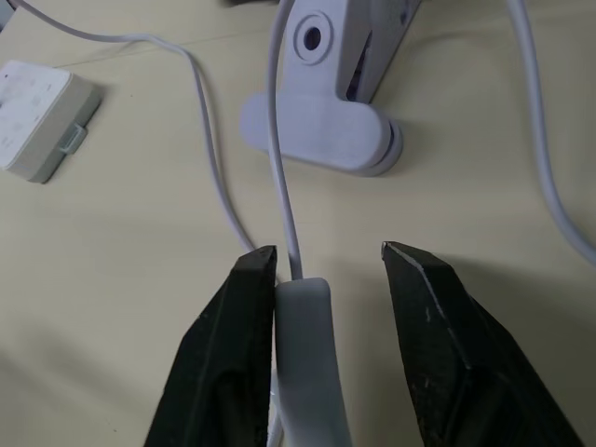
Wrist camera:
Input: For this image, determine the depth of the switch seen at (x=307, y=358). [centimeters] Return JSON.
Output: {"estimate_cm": 8.1}
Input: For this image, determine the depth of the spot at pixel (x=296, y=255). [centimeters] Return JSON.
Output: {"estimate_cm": 10.4}
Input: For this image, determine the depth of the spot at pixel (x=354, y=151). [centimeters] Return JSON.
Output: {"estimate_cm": 13.7}
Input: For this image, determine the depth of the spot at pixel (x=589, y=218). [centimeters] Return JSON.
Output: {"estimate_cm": 10.7}
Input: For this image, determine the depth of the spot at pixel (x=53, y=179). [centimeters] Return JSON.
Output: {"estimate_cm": 28.1}
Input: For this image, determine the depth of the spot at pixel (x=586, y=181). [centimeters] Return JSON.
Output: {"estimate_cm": 11.0}
